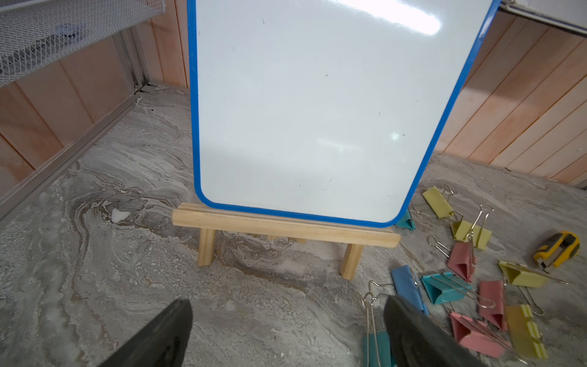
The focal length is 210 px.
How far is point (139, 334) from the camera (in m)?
0.075
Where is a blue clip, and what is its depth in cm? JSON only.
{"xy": [447, 288], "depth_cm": 26.6}
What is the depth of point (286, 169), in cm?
18.5
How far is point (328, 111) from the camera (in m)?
0.167
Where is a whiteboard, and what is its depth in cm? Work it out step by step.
Location: (327, 84)
Edge pixels: (192, 113), (448, 113)
Size in pixels = 448 − 192 = 256 px
Real size ≈ 20.9 cm
Distance = focal length × real size / size in pixels = 210 × 20.9 / 256 = 17.1 cm
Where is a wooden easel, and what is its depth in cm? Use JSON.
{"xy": [196, 216], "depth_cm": 18.4}
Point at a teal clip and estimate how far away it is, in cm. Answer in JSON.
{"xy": [408, 223], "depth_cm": 33.3}
